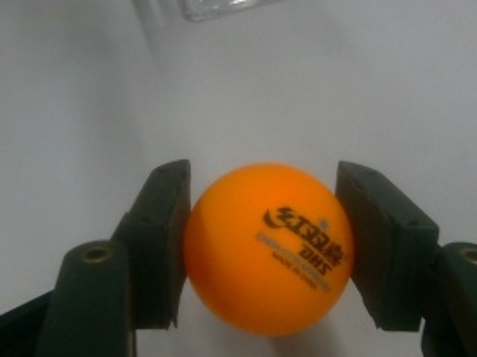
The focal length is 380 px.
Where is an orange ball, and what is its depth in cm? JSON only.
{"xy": [267, 246], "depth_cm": 6.3}
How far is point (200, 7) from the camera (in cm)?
21.6
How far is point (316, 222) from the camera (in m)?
0.067
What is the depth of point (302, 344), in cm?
12.1
